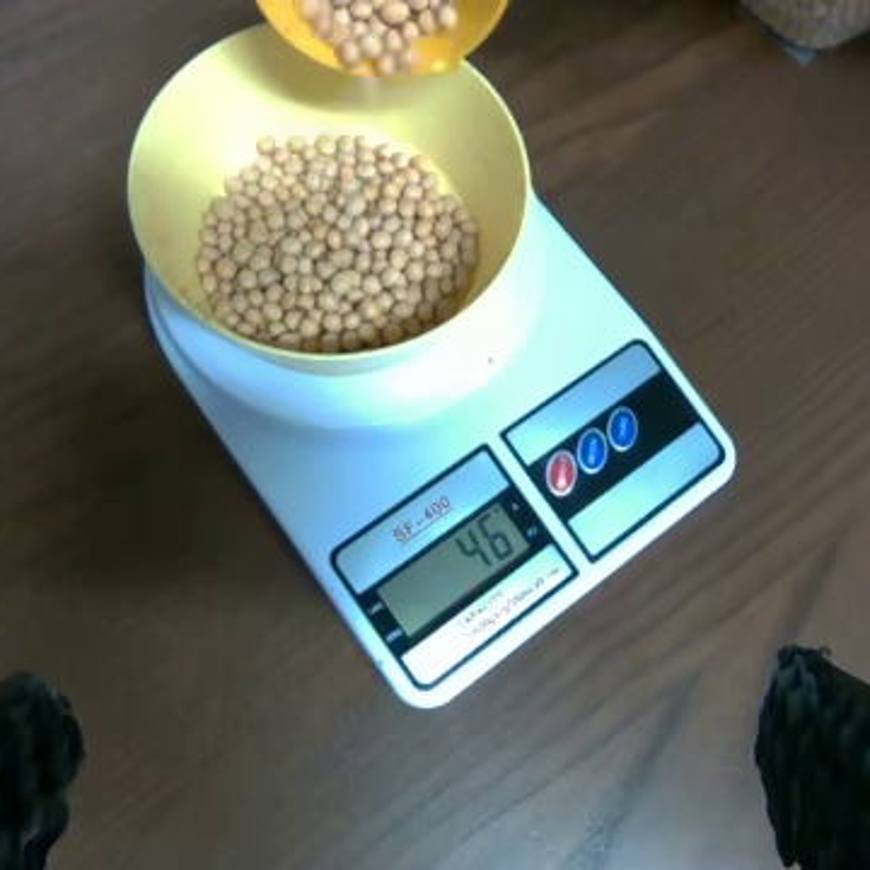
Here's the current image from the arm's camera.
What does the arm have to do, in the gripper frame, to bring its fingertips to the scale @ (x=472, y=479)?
right by 1.9 cm; down by 6.1 cm; forward by 16.7 cm
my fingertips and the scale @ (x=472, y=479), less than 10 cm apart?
no
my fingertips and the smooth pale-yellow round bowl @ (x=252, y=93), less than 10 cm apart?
no
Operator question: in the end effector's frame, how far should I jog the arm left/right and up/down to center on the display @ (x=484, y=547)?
right by 2.3 cm; down by 7.9 cm
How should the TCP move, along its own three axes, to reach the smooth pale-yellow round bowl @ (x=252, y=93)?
left by 5.5 cm; up by 6.0 cm; forward by 21.3 cm
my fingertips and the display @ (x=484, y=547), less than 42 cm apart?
yes
